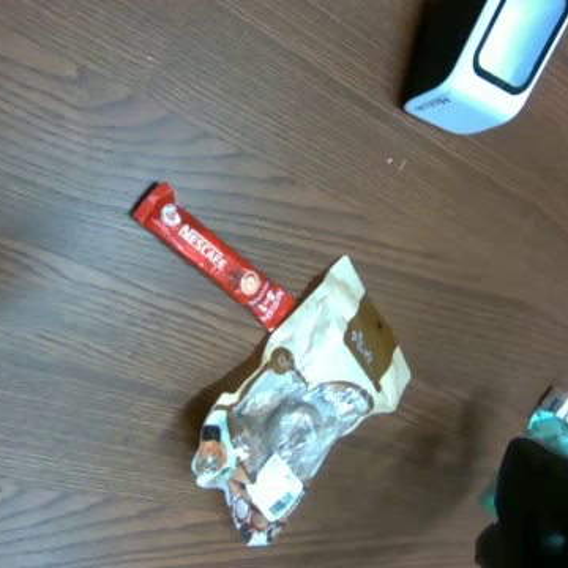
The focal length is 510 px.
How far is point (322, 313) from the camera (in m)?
0.429
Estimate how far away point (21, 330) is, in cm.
34.2
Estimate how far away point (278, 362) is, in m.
0.423
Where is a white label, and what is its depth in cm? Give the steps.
Pixel: (276, 489)
Opposite edges: (258, 506), (292, 472)
Apparent span = sqrt((292 - 258)^2 + (506 - 472)^2) = 48 px
Physical span: about 3.9 cm
Depth = focal length * physical span / apparent span = 510 * 3.9 / 48 = 41.4 cm
